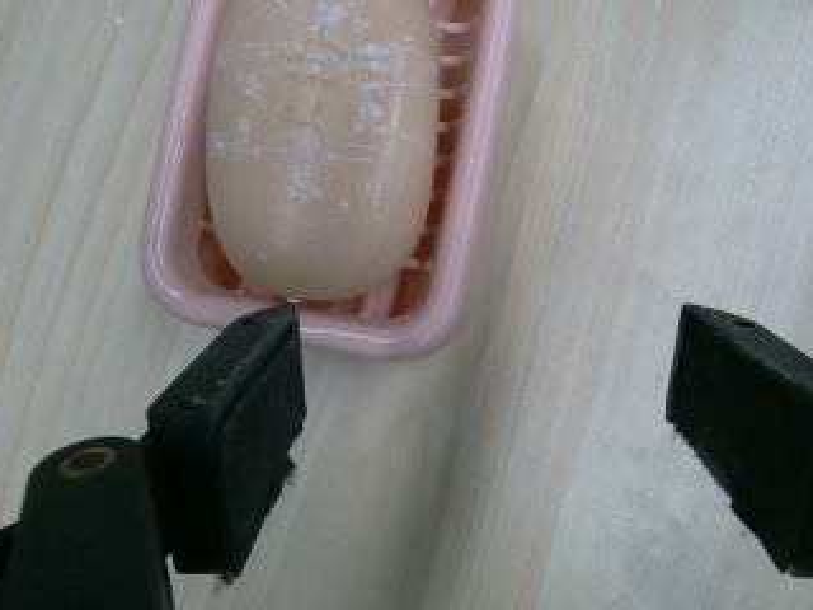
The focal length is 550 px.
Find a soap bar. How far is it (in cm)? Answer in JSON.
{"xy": [326, 69], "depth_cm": 12.6}
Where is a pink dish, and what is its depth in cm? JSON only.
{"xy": [397, 324], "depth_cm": 13.6}
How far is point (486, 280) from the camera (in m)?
0.168
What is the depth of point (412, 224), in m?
0.134
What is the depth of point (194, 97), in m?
0.147
